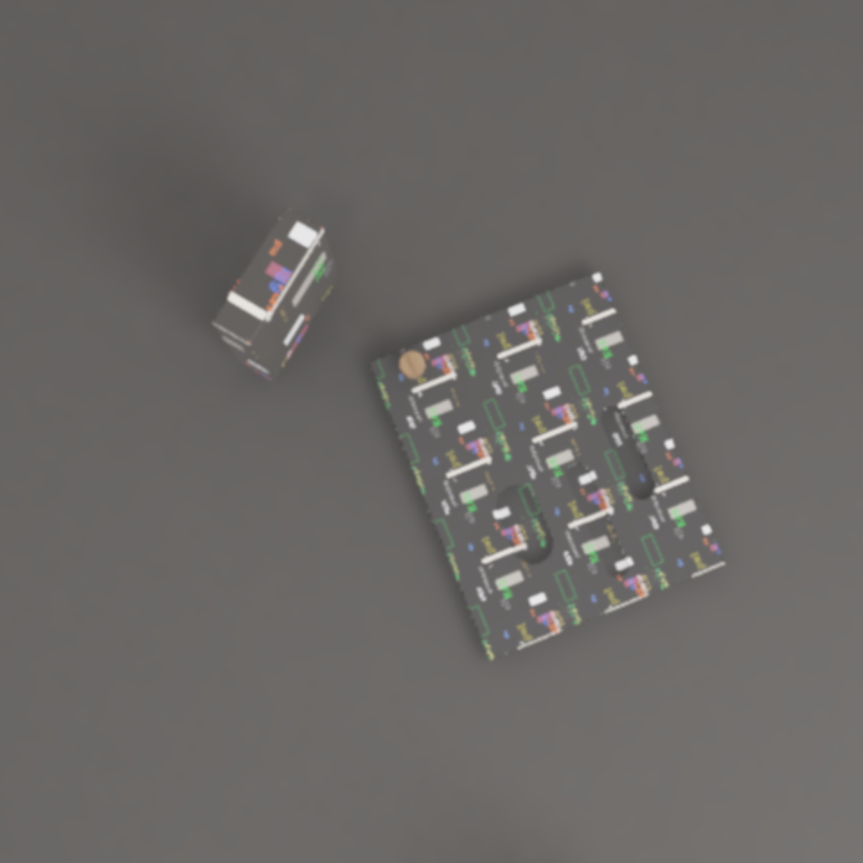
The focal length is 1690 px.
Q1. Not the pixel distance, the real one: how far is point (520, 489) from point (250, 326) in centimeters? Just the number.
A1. 20

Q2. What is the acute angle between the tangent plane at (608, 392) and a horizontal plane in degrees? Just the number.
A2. 0

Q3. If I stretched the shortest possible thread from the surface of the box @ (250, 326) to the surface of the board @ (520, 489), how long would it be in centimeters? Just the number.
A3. 5

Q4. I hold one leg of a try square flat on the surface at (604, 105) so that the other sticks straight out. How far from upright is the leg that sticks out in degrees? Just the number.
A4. 0

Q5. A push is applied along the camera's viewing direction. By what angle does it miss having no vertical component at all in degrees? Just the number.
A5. 80

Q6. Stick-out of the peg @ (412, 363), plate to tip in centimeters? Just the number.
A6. 1

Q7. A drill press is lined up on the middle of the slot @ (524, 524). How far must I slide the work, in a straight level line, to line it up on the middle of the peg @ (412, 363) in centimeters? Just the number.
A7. 12

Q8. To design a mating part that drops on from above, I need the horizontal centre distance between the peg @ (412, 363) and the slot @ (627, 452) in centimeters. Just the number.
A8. 15

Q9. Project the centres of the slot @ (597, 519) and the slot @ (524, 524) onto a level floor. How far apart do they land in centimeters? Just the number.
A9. 5

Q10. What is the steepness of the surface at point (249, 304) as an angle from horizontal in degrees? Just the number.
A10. 0

